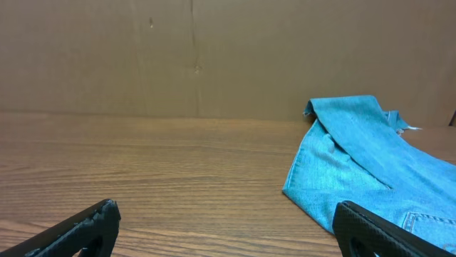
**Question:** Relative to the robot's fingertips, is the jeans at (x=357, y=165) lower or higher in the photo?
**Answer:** higher

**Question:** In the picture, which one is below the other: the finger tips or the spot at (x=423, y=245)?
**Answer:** the spot at (x=423, y=245)

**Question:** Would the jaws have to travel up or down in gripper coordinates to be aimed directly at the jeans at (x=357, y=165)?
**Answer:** down

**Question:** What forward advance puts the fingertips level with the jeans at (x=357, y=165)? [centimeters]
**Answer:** 29.1 centimetres

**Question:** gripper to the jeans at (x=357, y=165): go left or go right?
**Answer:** right

